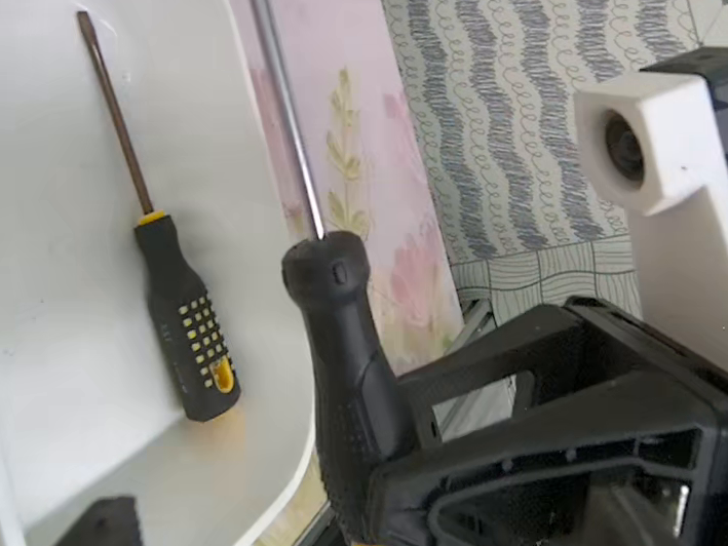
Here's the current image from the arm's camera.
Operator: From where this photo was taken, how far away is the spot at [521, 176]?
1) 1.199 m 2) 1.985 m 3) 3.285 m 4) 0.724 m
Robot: 4
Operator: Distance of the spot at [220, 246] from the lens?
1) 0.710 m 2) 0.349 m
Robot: 2
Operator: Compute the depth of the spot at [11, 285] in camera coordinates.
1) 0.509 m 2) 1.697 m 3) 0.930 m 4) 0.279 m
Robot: 4
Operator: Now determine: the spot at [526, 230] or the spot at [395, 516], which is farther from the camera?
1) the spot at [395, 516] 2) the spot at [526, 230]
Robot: 2
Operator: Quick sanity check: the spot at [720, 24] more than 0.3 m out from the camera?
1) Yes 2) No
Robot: 1
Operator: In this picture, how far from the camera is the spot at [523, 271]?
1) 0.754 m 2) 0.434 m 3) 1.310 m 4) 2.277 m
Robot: 1
